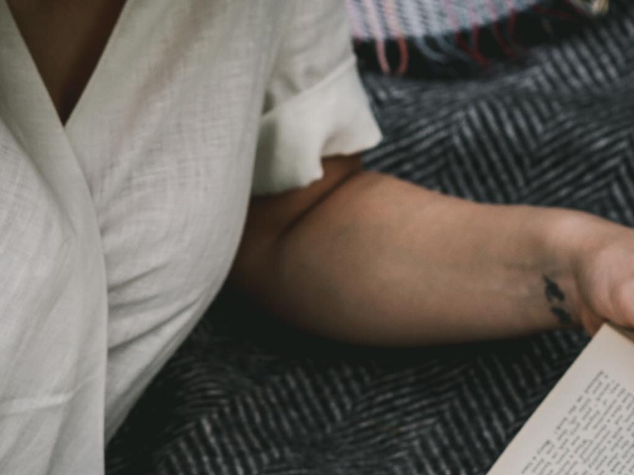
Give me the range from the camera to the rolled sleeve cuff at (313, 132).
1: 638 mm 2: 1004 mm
2
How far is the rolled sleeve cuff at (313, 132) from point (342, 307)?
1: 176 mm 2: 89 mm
2
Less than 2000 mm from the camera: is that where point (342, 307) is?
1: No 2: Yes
2
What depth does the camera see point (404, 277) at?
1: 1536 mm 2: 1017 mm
2
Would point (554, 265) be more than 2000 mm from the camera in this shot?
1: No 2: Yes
1
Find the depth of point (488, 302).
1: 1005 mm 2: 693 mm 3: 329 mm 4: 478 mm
1
